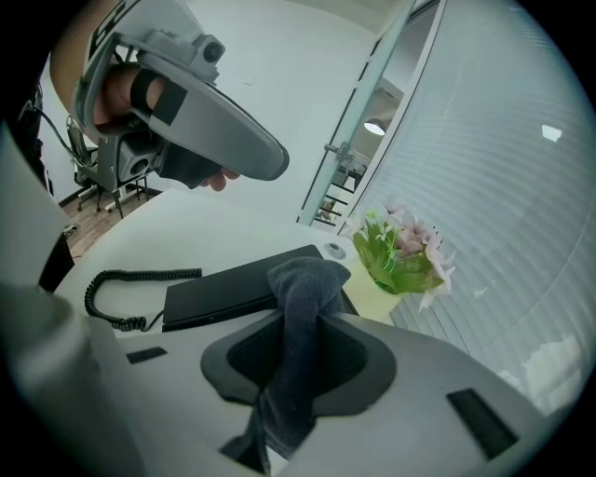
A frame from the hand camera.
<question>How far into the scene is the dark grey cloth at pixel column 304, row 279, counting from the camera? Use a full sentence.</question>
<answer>The z-distance from the camera to the dark grey cloth at pixel column 304, row 279 is 10.4 cm.</answer>
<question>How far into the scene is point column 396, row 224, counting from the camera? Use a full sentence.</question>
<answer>The z-distance from the camera to point column 396, row 224 is 21.0 cm.</answer>
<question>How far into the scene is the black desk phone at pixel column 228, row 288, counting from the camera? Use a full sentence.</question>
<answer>The z-distance from the camera to the black desk phone at pixel column 228, row 288 is 13.1 cm.</answer>
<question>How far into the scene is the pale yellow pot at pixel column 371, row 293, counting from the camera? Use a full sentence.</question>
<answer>The z-distance from the camera to the pale yellow pot at pixel column 371, row 293 is 19.8 cm.</answer>
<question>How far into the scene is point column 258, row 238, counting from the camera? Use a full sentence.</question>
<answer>The z-distance from the camera to point column 258, row 238 is 30.4 cm.</answer>
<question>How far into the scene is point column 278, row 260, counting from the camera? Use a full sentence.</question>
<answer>The z-distance from the camera to point column 278, row 260 is 15.6 cm.</answer>
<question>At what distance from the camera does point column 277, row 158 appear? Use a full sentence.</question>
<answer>The estimated depth of point column 277, row 158 from the camera is 7.1 cm.</answer>
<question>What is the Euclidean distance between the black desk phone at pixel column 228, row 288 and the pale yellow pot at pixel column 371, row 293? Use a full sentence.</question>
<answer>The straight-line distance between the black desk phone at pixel column 228, row 288 and the pale yellow pot at pixel column 371, row 293 is 20.0 cm.</answer>
